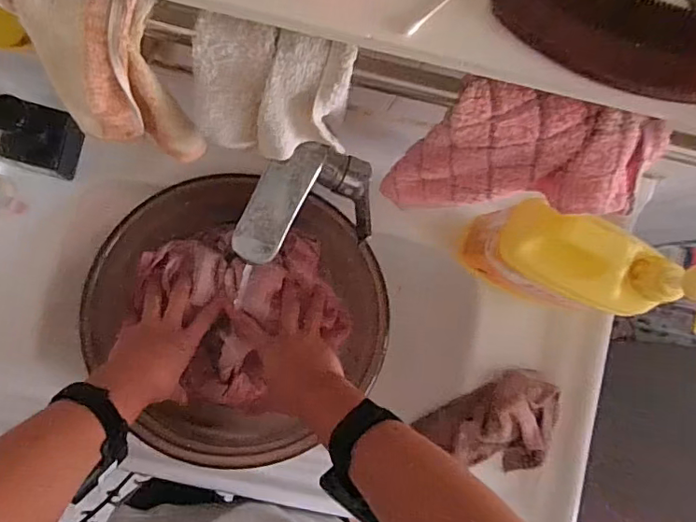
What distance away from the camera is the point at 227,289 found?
2.016 feet

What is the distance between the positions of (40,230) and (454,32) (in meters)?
0.54

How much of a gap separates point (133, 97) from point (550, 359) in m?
0.56

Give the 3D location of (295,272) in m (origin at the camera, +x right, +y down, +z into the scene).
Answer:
(-0.067, 0.014, 0.637)

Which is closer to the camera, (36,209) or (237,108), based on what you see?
(237,108)

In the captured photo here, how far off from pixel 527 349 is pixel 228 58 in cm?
52.9

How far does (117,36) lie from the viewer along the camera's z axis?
12.34 inches

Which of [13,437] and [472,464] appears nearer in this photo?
[13,437]

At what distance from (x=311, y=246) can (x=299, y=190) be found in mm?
220

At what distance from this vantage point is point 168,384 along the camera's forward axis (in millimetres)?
524

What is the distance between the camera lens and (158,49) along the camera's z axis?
0.45 metres

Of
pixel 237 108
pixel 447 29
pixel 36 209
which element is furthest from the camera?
pixel 36 209

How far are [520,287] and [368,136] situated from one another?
29.6 cm

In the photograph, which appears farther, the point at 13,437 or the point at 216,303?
the point at 216,303

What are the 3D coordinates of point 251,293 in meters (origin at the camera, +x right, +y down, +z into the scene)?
(-0.117, 0.039, 0.613)

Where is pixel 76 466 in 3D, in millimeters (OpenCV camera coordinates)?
(-210, 159, 375)

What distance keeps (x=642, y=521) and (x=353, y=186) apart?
1.36 m

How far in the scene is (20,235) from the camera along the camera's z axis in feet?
1.92

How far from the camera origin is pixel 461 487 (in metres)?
0.40

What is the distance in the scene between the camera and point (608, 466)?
1.53 m

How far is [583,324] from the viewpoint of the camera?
0.66 metres

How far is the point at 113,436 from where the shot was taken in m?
0.43

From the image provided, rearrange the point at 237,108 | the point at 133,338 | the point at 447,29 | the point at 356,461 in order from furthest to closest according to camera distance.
the point at 133,338
the point at 356,461
the point at 237,108
the point at 447,29
